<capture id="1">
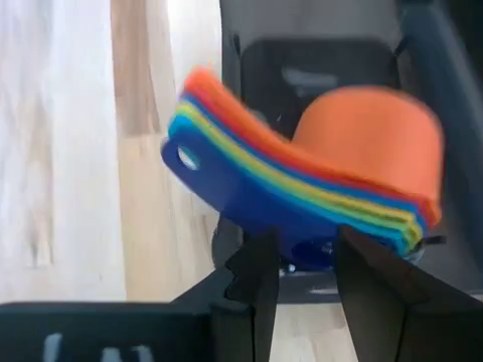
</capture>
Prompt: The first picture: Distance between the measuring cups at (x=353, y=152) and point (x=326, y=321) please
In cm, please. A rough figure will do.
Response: Straight line: 11 centimeters.

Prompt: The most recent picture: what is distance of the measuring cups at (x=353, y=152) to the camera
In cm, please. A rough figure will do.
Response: The depth is 14 centimeters.

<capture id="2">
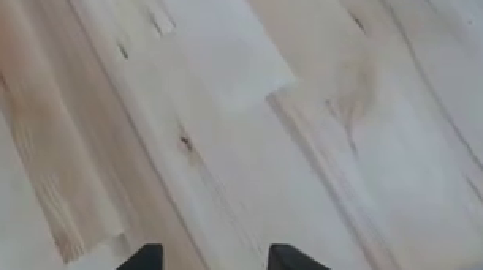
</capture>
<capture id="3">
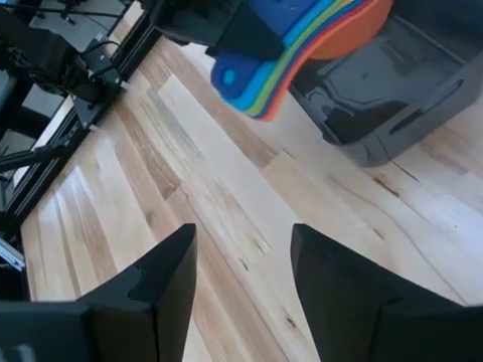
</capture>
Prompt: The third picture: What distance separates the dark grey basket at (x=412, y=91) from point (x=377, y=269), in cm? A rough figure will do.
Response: Estimated: 30 centimeters.

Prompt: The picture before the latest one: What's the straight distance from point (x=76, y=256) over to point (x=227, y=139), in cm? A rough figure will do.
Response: That's roughly 12 centimeters.

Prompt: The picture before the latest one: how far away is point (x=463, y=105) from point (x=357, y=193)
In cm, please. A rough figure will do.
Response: Approximately 7 centimeters.

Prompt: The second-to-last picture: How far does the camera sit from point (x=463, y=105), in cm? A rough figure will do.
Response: The depth is 29 centimeters.

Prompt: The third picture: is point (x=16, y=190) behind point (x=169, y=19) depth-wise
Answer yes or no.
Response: Yes.

